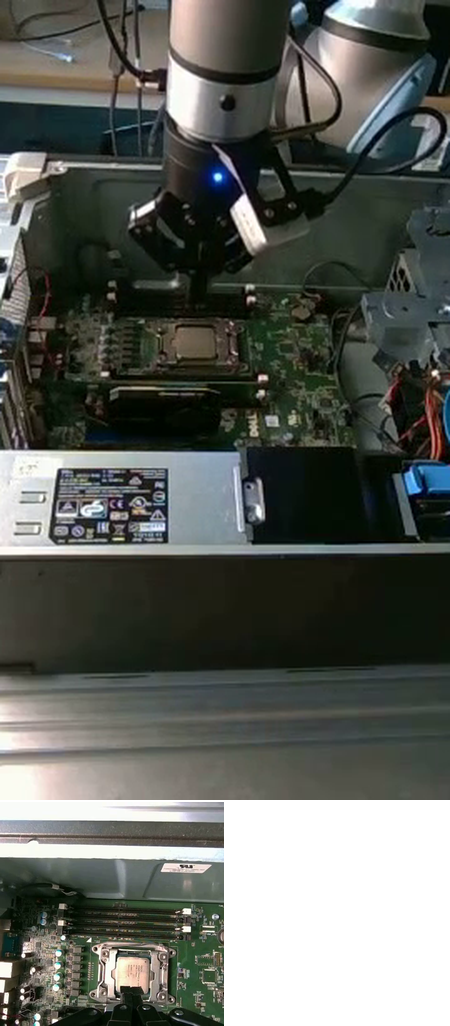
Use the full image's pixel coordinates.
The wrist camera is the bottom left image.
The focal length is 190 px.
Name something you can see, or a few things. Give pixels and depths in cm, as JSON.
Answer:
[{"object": "cpu cover", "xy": [131, 950], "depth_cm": 22.4}, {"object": "green motherboard", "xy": [210, 956], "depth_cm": 21.8}]

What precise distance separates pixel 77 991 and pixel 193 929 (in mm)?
161

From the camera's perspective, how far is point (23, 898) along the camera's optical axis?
0.811 feet

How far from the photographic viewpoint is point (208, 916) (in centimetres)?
22.4

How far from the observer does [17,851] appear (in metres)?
0.092

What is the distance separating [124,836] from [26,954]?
20.0 cm

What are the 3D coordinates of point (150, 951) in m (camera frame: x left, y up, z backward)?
(-0.047, -0.044, -0.219)

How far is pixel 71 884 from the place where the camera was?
0.198m

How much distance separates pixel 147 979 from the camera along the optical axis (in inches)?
8.43

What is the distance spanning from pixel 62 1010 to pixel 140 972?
0.103 metres

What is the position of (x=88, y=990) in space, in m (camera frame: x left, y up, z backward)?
(0.029, -0.094, -0.226)

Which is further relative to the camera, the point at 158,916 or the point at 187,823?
the point at 158,916

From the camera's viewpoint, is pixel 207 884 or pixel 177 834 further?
pixel 207 884

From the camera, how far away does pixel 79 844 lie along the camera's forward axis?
89 mm

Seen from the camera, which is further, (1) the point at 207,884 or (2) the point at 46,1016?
(2) the point at 46,1016

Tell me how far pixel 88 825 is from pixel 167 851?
0.039 meters

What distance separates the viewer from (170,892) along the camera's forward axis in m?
0.192

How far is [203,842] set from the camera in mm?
84
